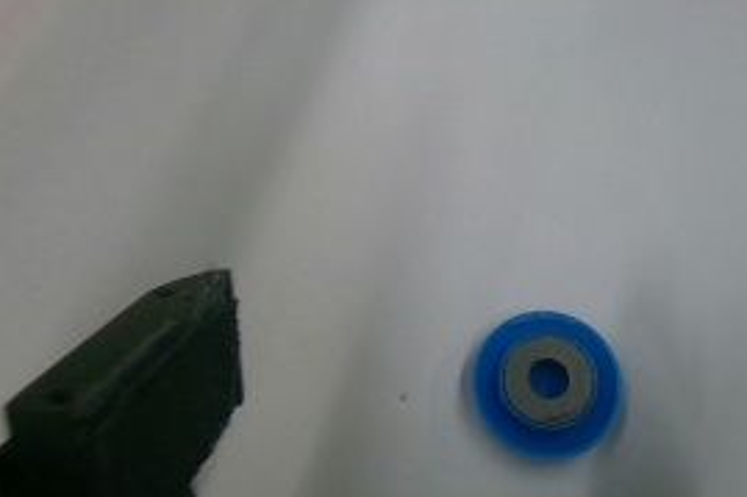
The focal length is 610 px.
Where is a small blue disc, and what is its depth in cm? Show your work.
Location: (548, 390)
Opposite edges: (473, 384), (620, 384)
Size in pixels = 620 − 473 = 147 px
Actual size ≈ 2.9 cm
Depth = focal length × actual size ÷ size in pixels = 610 × 2.9 ÷ 147 = 12.0 cm
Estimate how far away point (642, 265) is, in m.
0.14
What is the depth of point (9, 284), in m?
0.14
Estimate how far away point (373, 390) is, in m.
0.13
